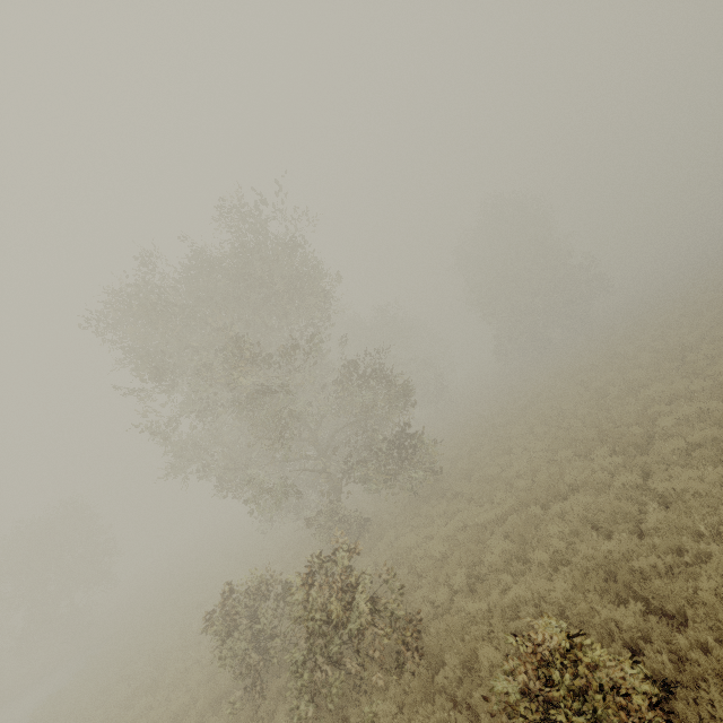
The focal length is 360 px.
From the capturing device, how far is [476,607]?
8.08 meters

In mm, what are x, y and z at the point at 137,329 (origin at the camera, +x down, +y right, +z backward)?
(-1522, -10603, -17094)

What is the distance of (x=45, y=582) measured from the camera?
2984cm

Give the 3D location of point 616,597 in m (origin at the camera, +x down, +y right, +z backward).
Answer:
(4.41, 4.76, -6.76)

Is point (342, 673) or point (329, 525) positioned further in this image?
point (329, 525)

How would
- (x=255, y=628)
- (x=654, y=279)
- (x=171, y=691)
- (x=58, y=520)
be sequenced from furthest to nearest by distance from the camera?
1. (x=654, y=279)
2. (x=58, y=520)
3. (x=171, y=691)
4. (x=255, y=628)

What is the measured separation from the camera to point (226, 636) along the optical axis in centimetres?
968

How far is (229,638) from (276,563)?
1097cm

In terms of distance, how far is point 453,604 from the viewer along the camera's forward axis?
29.3 ft

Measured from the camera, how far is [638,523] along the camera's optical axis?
8352 mm

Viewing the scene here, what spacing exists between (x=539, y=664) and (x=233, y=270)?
59.1 feet

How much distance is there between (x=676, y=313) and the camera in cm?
2439

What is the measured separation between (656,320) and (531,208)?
2267 cm

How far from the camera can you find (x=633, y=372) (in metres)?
17.6

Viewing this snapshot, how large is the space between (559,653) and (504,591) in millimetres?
4554

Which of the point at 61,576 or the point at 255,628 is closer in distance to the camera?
the point at 255,628

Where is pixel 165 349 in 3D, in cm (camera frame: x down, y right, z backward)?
(-55, -906, -1672)

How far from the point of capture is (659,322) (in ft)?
81.8

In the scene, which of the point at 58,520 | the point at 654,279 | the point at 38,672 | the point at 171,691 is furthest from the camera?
the point at 654,279

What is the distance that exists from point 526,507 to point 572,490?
1.47 metres

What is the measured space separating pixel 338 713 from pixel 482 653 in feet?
12.9

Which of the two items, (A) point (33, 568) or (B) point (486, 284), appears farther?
(B) point (486, 284)
